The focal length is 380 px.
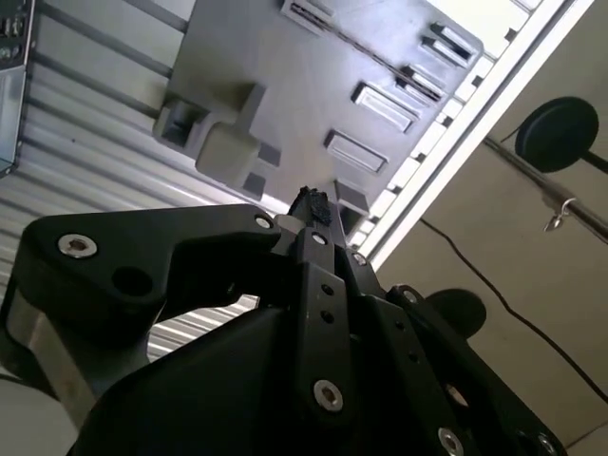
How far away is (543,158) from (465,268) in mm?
478

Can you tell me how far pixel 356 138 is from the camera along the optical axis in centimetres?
34.0

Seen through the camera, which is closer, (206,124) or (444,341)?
(444,341)

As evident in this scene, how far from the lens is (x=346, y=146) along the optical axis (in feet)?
1.103

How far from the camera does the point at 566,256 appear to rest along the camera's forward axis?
4.678ft

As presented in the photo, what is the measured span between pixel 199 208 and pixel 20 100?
0.322 m

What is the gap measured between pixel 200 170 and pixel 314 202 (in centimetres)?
8.6

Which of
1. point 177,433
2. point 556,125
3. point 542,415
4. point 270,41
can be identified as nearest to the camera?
point 177,433

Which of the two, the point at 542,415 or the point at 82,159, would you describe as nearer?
the point at 82,159

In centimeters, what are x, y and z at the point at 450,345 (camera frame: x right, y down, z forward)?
(3.9, 3.1, 9.9)

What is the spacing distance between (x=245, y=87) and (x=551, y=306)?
1729mm

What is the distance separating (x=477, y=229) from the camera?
52.48 inches

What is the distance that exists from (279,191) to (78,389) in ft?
1.035

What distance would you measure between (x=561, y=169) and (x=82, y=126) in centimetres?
136.1

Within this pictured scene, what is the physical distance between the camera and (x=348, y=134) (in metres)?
0.338

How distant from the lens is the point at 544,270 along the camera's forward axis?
4.787 feet

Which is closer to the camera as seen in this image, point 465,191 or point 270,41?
point 270,41

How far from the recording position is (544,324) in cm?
163.3

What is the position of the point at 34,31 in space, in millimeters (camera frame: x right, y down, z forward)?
(-214, -156, 297)

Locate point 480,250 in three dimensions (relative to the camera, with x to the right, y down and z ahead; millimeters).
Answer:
(658, 86, 1389)

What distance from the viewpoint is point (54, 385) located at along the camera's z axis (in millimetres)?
66

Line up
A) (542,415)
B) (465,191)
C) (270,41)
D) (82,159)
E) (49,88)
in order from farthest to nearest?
(542,415), (465,191), (82,159), (49,88), (270,41)

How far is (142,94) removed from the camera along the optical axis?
324mm
